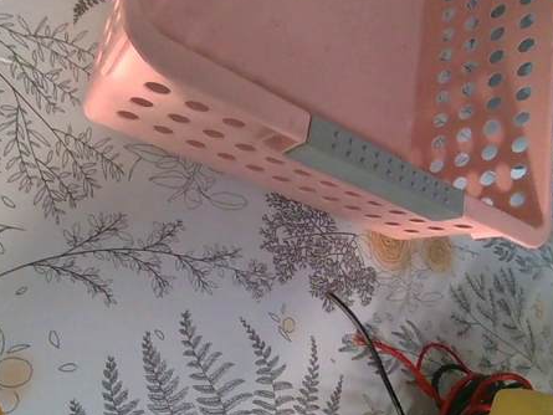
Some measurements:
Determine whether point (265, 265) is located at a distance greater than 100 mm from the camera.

yes

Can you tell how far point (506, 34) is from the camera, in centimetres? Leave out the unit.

28.4

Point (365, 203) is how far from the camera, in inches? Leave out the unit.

9.2

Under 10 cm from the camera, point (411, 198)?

no

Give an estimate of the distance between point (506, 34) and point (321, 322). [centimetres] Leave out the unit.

19.0

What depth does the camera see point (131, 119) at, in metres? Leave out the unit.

0.185

